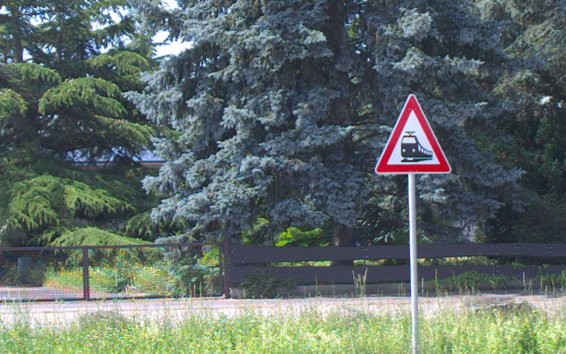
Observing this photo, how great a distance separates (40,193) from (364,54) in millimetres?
19479

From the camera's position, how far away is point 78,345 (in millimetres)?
19146

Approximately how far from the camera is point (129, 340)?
19.7 metres

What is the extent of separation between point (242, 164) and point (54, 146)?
21.7 meters

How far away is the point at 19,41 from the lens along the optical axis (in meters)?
56.2

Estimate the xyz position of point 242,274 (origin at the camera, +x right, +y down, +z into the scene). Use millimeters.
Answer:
(-748, 1807, 35623)

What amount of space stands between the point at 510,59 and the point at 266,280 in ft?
21.1

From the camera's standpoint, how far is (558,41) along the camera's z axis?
4034 cm

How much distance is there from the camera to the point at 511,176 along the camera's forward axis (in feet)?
118

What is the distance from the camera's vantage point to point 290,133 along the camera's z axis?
36.0 meters

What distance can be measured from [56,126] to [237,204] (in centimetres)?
2406

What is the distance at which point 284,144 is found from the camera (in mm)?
35181

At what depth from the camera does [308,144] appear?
116ft

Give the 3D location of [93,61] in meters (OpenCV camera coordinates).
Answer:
(-5.83, -3.51, 58.87)

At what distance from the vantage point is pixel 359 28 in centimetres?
3627

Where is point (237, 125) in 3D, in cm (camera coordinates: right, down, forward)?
(-87, -98, 3681)

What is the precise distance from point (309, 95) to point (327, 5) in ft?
5.87

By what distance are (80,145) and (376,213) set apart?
2671 cm

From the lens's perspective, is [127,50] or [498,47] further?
[127,50]

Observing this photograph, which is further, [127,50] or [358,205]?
[127,50]

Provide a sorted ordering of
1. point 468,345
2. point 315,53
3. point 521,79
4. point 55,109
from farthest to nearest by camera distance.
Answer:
point 55,109 > point 521,79 > point 315,53 > point 468,345

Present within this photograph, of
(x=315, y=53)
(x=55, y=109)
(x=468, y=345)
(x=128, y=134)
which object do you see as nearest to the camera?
(x=468, y=345)

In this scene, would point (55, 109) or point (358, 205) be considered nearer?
point (358, 205)
